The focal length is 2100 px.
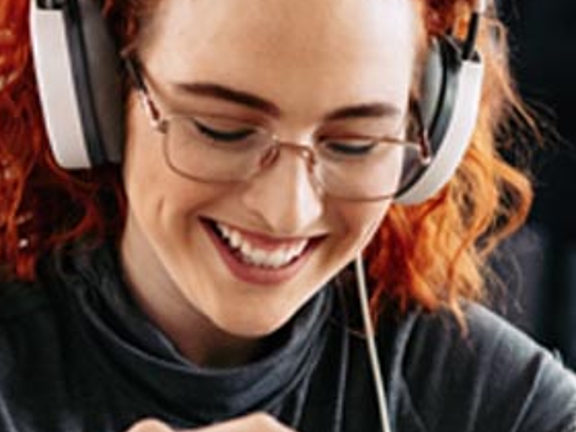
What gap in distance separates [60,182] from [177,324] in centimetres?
13

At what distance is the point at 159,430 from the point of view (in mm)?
1023

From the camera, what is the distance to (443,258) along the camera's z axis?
1479 millimetres

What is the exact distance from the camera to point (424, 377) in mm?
1436

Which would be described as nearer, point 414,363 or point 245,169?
point 245,169

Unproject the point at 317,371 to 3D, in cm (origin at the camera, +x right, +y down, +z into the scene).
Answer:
(2, 11, 142)

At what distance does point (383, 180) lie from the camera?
49.7 inches

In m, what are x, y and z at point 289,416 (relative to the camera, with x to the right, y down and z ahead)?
(0.00, 0.13, 1.39)

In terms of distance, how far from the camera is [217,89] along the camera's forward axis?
1.22 metres

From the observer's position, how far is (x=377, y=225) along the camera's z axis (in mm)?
1325

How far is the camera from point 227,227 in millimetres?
1244

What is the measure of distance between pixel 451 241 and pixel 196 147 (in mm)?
320

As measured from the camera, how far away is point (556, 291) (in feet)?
13.9

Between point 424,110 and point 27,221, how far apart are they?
0.93 feet

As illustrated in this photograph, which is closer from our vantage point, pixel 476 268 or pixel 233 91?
pixel 233 91

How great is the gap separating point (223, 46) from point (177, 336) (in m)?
0.24

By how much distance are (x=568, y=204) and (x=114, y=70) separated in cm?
294

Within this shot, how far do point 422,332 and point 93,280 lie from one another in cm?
24

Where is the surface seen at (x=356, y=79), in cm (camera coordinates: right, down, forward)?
(4, -8, 122)

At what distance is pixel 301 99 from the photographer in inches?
47.3

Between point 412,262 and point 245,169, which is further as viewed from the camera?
point 412,262
